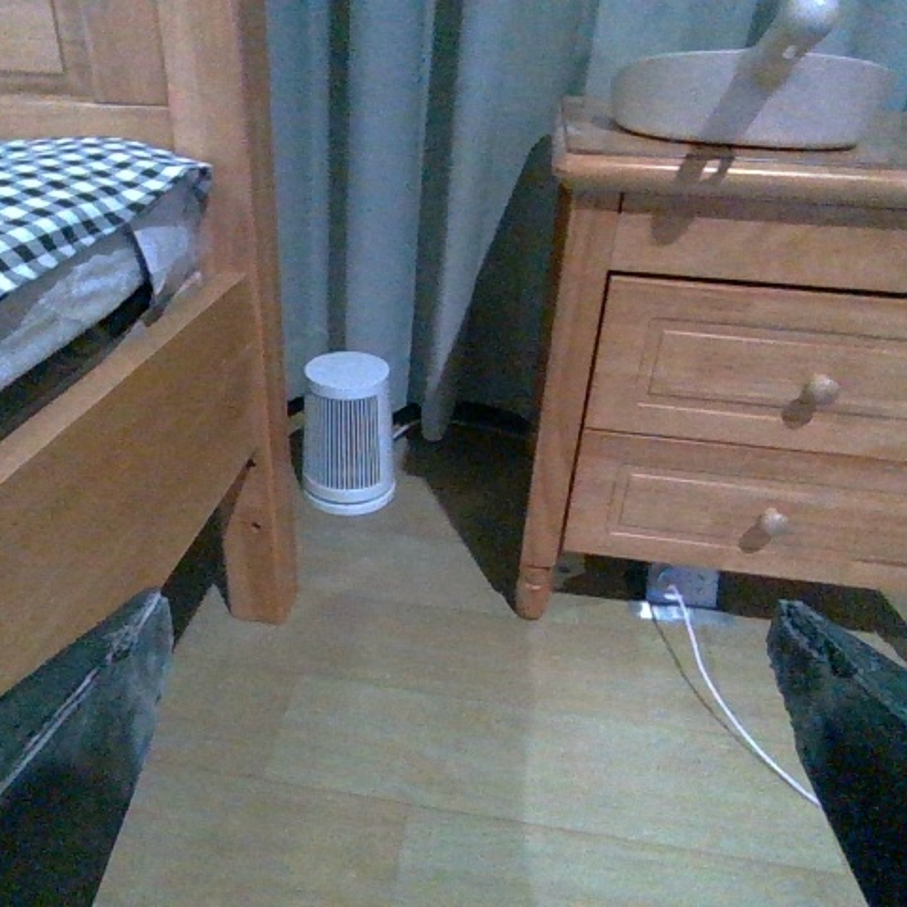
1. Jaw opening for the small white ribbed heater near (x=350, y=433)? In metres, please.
approx. 0.111 metres
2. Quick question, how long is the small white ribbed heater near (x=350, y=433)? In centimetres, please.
approx. 21.2 centimetres
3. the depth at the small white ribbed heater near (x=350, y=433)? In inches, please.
approx. 37.1 inches
